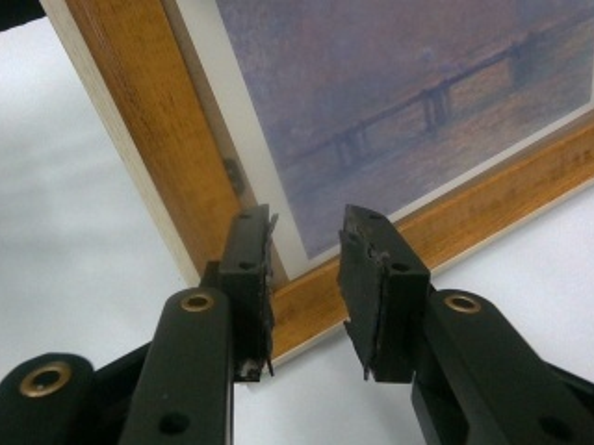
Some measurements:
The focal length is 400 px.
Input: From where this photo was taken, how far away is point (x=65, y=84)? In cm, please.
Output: 32.4
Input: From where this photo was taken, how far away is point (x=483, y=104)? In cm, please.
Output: 18.1
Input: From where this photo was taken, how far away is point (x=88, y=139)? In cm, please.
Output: 27.7
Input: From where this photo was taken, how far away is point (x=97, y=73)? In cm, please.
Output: 8.3
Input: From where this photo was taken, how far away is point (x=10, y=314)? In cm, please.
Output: 19.4
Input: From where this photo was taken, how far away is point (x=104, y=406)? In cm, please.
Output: 6.0
